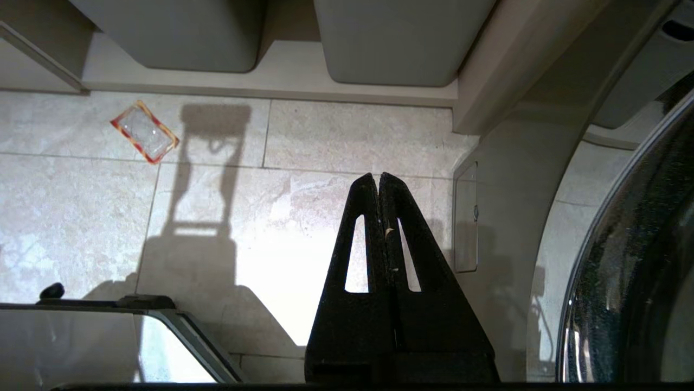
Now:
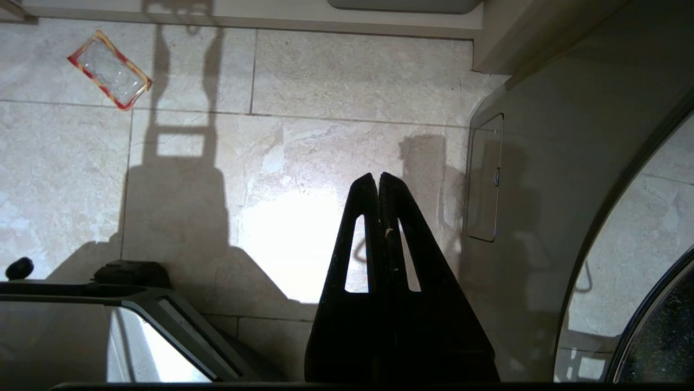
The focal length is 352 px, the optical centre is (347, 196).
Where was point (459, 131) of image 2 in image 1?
[444, 182]
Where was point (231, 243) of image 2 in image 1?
[238, 282]
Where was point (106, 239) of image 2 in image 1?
[123, 278]
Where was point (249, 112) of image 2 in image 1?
[261, 165]
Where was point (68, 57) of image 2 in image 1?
[111, 121]
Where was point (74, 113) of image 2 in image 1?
[108, 166]
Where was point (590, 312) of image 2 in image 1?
[546, 301]
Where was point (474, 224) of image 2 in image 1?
[462, 261]
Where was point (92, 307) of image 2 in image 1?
[122, 315]
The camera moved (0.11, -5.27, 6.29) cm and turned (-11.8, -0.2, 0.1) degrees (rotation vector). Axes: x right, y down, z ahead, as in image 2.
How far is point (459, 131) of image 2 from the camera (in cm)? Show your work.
Match in image 1: (444, 182)
Lens distortion: small
With the camera's turn undone = (444, 182) rotated by (11.8, 0.2, -0.1) degrees = (448, 107)
Parallax in y = 107 − 131 = -24 px
Pixels from centre = 107 − 196 = -89 px
Depth = (focal length × move down − pixels from centre × move ahead) ÷ parallax = (352 × (-5.27) − (-89) × 6.29) ÷ (-24) = (-1855.04 − (-559.81)) ÷ (-24) = -1295.23 ÷ (-24) = 54.0 cm
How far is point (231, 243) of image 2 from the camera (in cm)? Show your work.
Match in image 1: (238, 282)
Lens distortion: small
With the camera's turn undone = (238, 282) rotated by (11.8, 0.2, -0.1) degrees = (242, 208)
Parallax in y = 208 − 243 = -35 px
Pixels from centre = 208 − 196 = 12 px
Depth = (focal length × move down − pixels from centre × move ahead) ÷ parallax = (352 × (-5.27) − 12 × 6.29) ÷ (-35) = (-1855.04 − 75.48) ÷ (-35) = -1930.52 ÷ (-35) = 55.2 cm
